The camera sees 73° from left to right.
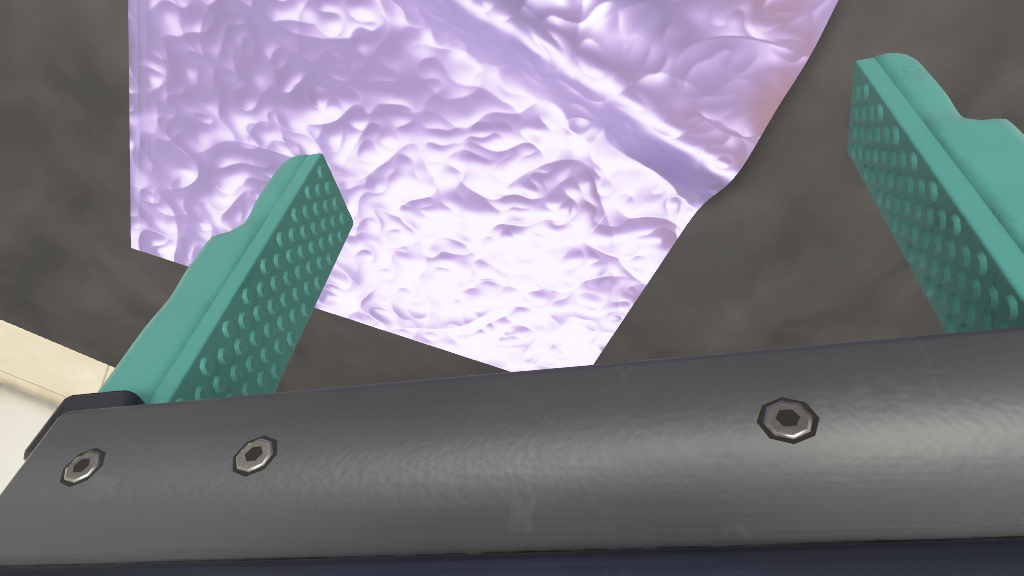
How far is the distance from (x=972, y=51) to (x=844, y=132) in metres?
0.047

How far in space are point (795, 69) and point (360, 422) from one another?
0.228 m

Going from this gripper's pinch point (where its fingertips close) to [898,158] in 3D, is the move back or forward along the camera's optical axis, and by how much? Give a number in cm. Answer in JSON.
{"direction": "back", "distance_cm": 3.8}

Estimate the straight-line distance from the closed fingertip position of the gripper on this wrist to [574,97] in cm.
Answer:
12.0

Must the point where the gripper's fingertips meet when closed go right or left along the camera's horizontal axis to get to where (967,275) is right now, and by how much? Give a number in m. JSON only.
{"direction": "right", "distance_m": 0.047}

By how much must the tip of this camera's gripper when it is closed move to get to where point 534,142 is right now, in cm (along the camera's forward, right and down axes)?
(13.4, -0.4, -3.0)

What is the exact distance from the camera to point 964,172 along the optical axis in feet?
0.319

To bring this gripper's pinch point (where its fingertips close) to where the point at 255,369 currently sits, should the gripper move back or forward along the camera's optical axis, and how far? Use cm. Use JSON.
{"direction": "back", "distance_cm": 2.9}

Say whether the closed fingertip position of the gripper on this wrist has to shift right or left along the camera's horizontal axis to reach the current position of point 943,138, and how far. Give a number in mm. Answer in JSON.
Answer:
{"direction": "right", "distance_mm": 51}

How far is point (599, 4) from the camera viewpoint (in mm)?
238

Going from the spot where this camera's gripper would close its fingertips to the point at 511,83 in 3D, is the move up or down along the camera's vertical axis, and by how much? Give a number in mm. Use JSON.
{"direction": "up", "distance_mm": 49}

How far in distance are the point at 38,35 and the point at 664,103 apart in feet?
0.813

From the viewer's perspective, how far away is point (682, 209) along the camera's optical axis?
29.7cm

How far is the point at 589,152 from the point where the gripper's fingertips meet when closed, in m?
0.138

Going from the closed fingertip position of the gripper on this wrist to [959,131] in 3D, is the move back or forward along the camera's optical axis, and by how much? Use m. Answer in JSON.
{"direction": "back", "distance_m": 0.045}

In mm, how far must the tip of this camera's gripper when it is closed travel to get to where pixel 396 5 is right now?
137

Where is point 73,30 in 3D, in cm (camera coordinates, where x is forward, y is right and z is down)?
(27.2, -17.3, -10.2)

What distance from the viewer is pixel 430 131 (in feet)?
0.935

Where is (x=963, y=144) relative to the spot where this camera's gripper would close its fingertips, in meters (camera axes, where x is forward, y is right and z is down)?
(-0.048, 0.053, 0.009)

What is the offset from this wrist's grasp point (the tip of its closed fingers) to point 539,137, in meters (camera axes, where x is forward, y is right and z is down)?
(0.133, -0.002, -0.032)
